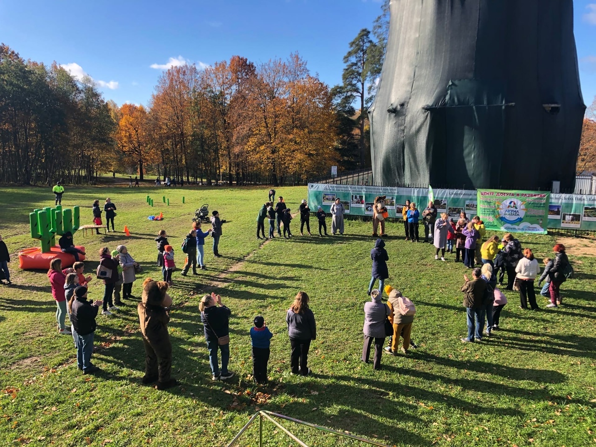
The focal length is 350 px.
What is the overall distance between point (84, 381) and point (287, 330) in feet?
13.2

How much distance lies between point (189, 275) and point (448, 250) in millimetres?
10533

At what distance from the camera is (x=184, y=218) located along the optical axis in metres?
22.8

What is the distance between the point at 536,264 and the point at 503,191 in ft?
29.7

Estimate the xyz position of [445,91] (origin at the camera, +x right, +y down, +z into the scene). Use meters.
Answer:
(8.23, -7.33, 19.62)

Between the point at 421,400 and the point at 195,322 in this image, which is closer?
the point at 421,400

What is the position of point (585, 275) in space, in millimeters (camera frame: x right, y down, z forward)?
(9442, 1705, 11570)

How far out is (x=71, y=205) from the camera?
87.4 feet

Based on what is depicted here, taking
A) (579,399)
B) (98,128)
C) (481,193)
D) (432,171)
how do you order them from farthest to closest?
(98,128) > (432,171) > (481,193) > (579,399)

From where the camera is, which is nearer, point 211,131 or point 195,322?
point 195,322

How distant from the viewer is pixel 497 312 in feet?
26.3

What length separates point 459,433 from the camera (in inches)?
200

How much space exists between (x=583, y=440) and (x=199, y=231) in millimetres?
10814

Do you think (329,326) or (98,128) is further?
(98,128)

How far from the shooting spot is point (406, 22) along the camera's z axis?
22.2 meters

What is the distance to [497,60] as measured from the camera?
18797 millimetres

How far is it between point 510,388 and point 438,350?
56.5 inches

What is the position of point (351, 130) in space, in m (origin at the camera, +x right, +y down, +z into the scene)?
(7.71, -13.31, 50.50)

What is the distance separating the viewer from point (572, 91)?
19.7 metres

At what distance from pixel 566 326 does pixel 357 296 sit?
4966 millimetres

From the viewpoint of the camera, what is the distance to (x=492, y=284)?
7742mm

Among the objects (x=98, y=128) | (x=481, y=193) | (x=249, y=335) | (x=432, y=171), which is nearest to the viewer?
(x=249, y=335)

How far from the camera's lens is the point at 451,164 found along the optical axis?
1989cm
